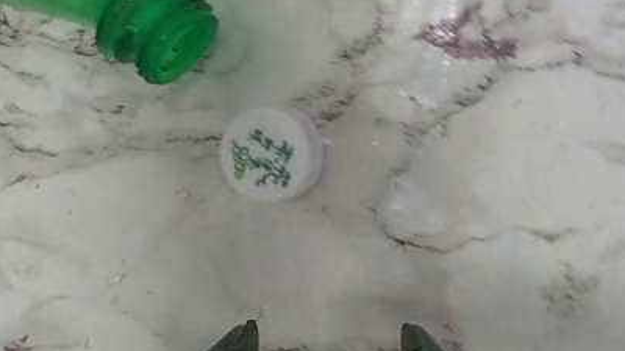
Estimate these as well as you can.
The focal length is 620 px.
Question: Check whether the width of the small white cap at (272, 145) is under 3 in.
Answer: Yes.

